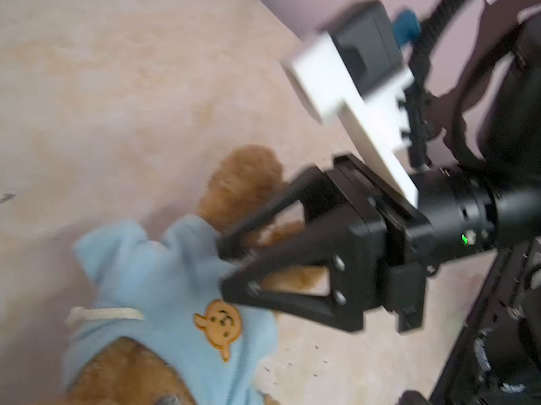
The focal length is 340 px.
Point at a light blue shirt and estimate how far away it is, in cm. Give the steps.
Location: (160, 278)
Edges: (78, 329), (276, 346)
Size in the image = sqrt((276 - 78)^2 + (346 - 329)^2) = 199 px
Actual size ≈ 13.8 cm
Distance = focal length * actual size / size in the image = 340 * 13.8 / 199 = 23.6 cm
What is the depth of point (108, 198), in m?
0.351
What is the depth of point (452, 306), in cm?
46.1
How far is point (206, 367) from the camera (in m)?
0.223
